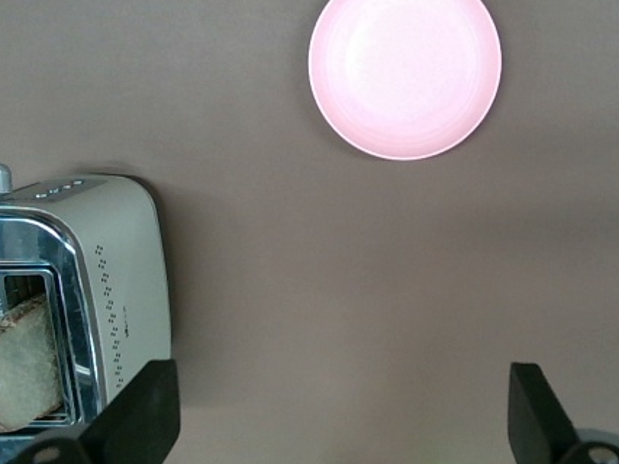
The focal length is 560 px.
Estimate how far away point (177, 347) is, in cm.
66.3
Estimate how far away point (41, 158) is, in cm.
62.1
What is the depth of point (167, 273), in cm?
64.5
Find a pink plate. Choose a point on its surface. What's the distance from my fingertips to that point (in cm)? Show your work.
Where the fingertips would meet: pixel (343, 397), depth ≈ 16.4 cm
Pink plate: pixel (405, 47), depth ≈ 59.3 cm
Forward = object depth − fingertip depth = 59.3 − 16.4 = 42.9 cm
Right of the fingertips ≈ 3.8 cm
Down from the fingertips ≈ -20.7 cm
Total distance = √(forward² + right² + down²) = √(42.9² + 3.8² + (-20.7)²) = 47.8 cm
